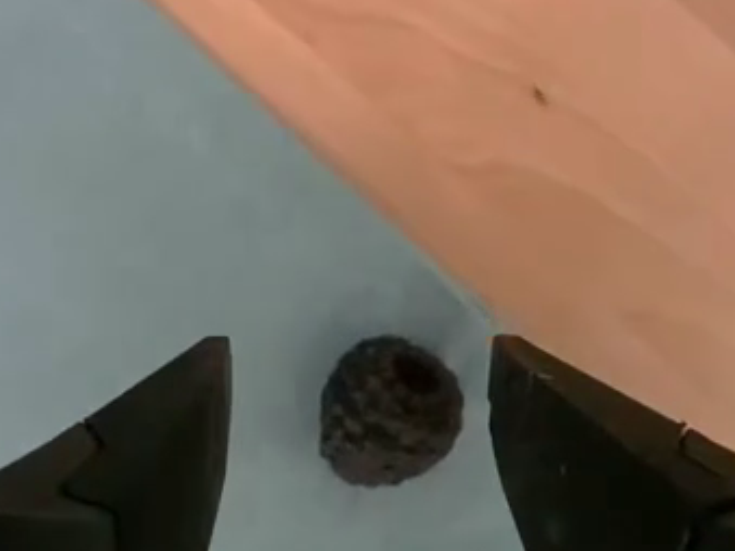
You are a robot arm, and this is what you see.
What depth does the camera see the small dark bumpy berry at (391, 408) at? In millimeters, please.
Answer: 114
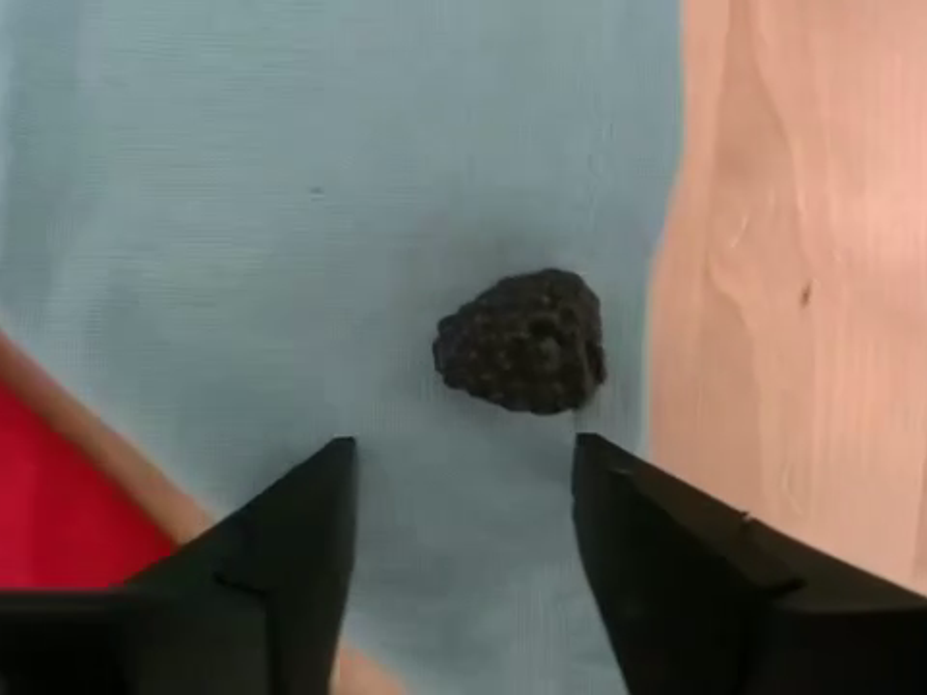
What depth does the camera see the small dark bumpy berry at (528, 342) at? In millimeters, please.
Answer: 92
